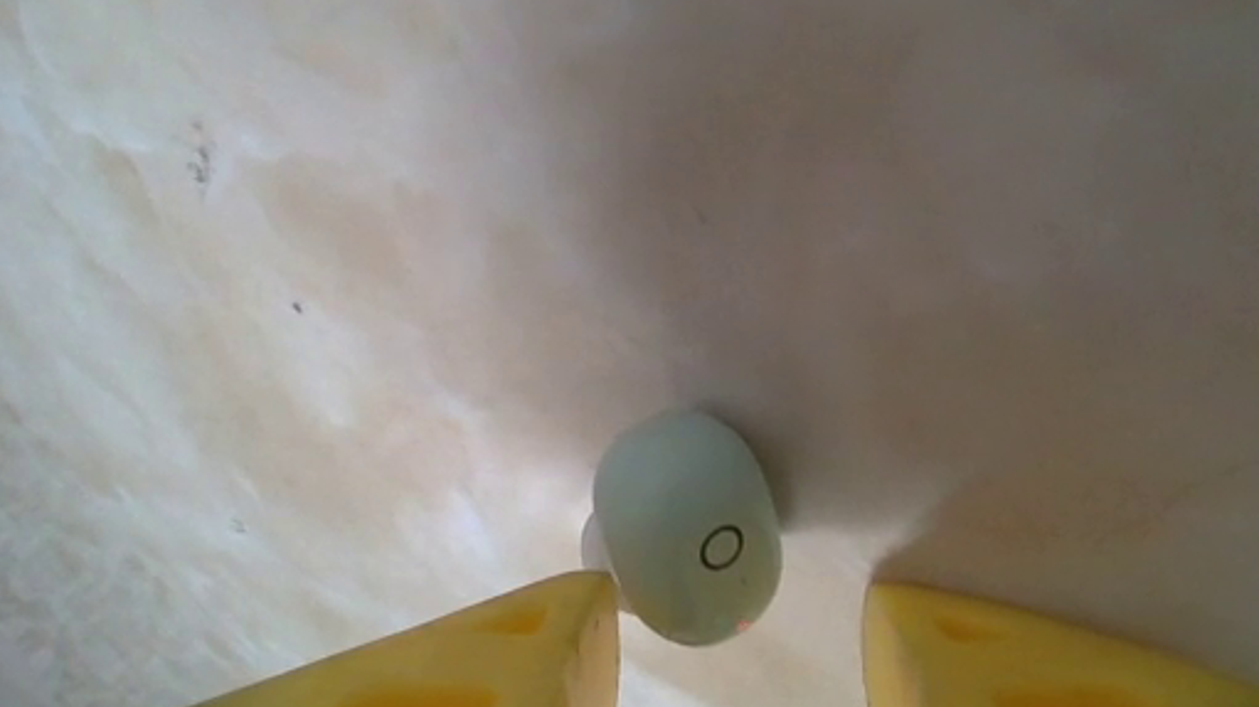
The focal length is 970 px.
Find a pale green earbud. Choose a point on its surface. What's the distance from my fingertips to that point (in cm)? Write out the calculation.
Where the fingertips would meet: pixel (746, 618), depth ≈ 9.3 cm
Pale green earbud: pixel (686, 525), depth ≈ 8.3 cm
Ahead = object depth - fingertip depth = 8.3 - 9.3 = -1.0 cm
Right of the fingertips ≈ -0.5 cm
Down from the fingertips ≈ -1.2 cm
Total distance = √(ahead² + right² + down²) = √((-1.0)² + (-0.5)² + (-1.2)²) = 1.6 cm
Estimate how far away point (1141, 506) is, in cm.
6.9
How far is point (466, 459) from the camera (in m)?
0.12
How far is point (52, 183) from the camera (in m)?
0.14
